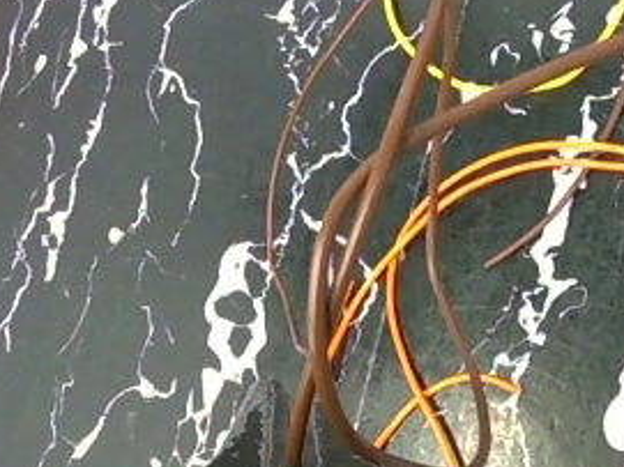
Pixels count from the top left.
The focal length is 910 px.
Operator: Which is farther out, the point at (567, 152) or the point at (353, 72)? Answer in a sentence.
Robot: My answer is the point at (353, 72).
Operator: How distant is the point at (353, 72) from the point at (217, 51)? Answer in a sentence.
Robot: That's roughly 5.7 centimetres.
Operator: Is the point at (523, 210) further away from the camera than the point at (217, 51)? Answer yes or no.
Robot: No.
Operator: Depth to the point at (164, 221), please. Tell me briefly.
Robot: Estimated at 31.0 centimetres.
